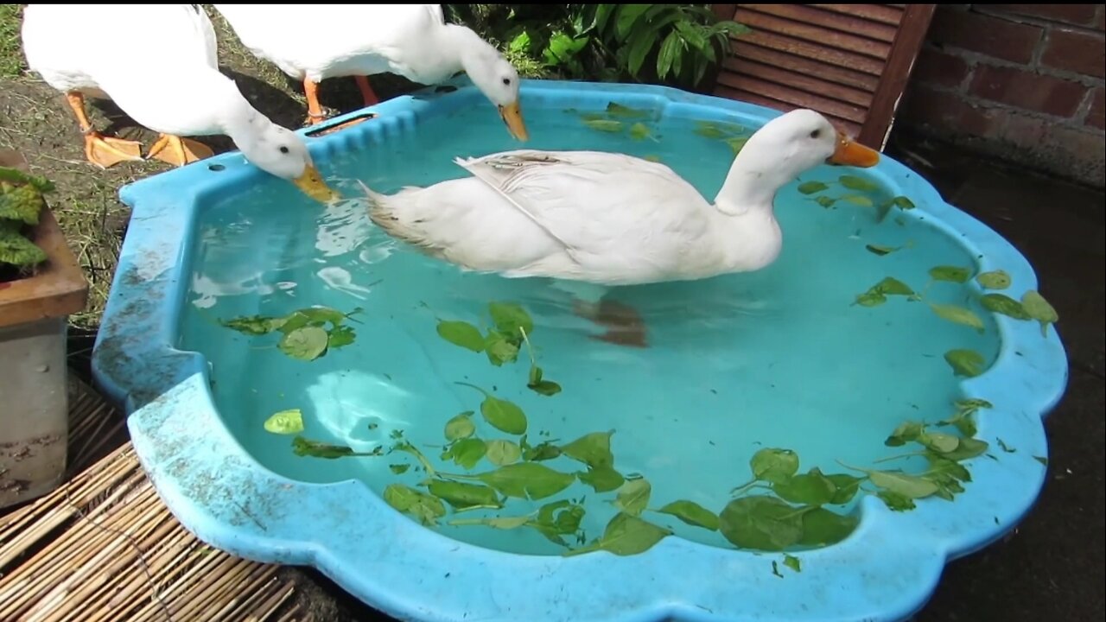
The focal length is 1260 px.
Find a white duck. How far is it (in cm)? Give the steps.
Position in the image: (614, 212)
Edges: (379, 225), (875, 162)
Span in the image = √((875 − 379)² + (225 − 162)²) = 500 px
Real span ≈ 45.9 cm
Distance from the camera = focal length × real span ÷ span in the image = 1260 × 45.9 ÷ 500 = 115.7 cm
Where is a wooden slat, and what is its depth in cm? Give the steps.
Position in the image: (810, 34)
Edges: (735, 14), (888, 52)
Span in the image = √((888 − 735)² + (52 − 14)²) = 158 px
Real span ≈ 21.9 cm
Distance from the camera = focal length × real span ÷ span in the image = 1260 × 21.9 ÷ 158 = 174.6 cm
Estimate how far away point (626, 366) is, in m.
1.149
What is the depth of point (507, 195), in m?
1.137
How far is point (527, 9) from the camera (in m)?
1.879
